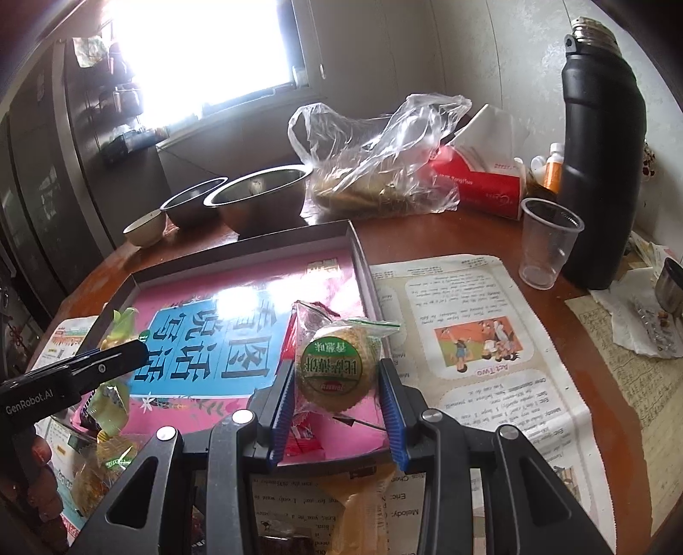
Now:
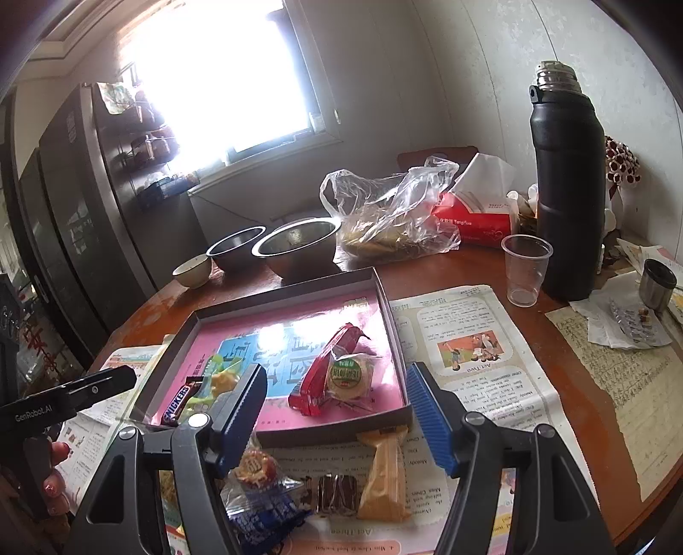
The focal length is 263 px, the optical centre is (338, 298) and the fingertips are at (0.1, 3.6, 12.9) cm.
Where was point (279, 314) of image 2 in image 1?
[227, 278]
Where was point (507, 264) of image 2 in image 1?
[526, 233]
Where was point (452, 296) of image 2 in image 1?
[451, 266]
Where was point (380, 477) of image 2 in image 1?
[351, 549]
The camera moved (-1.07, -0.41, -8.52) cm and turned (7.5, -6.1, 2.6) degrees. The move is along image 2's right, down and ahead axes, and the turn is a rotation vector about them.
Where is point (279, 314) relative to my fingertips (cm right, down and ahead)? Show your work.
Same point in image 1: (227, 278)
Lens distortion: too large to triangulate
Depth ≈ 36.8 cm
Right of the camera ≈ -8.4 cm
Down from the camera ≈ 2.3 cm
From the fingertips = (right, down, depth) − fingertips = (-8.4, 2.3, 36.8) − (0.1, 3.6, 12.9) = (-8.5, -1.3, 23.9) cm
Would closing now pinch that exact spot? no
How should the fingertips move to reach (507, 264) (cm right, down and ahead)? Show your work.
Same point in image 1: (526, 233)
Lens distortion: too large to triangulate
Depth ≈ 26.0 cm
Right of the camera ≈ 19.8 cm
Down from the camera ≈ -4.0 cm
From the fingertips = (right, down, depth) − fingertips = (19.8, -4.0, 26.0) − (0.1, 3.6, 12.9) = (19.7, -7.6, 13.1) cm
Would closing now pinch that exact spot? no
